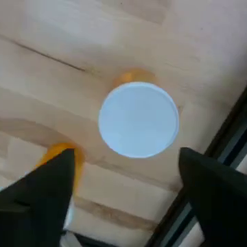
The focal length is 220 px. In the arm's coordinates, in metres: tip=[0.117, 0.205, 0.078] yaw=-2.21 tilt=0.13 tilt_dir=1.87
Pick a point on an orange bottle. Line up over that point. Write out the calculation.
Orange bottle: at (138, 119)
Where the gripper would land: (132, 135)
Error right in the image: about 0.004 m
Error up in the image: about 0.010 m
Image right, in the arm's axes = (cos(yaw), sin(yaw)) = (cos(-2.21), sin(-2.21)) = (-0.597, -0.803)
Image up, in the arm's axes = (-sin(yaw), cos(yaw)) = (0.803, -0.597)
Move = error right * image right + error up * image up = 0.004 * (-0.597, -0.803) + 0.010 * (0.803, -0.597) = (0.006, -0.009) m
New position = tip + move = (0.117, 0.205) + (0.006, -0.009) = (0.123, 0.196) m
Distance to move = sqrt(0.006^2 + (-0.009)^2) = 0.011 m
Lined up to begin with (within 0.02 m)? 0.011 < 0.02, so yes
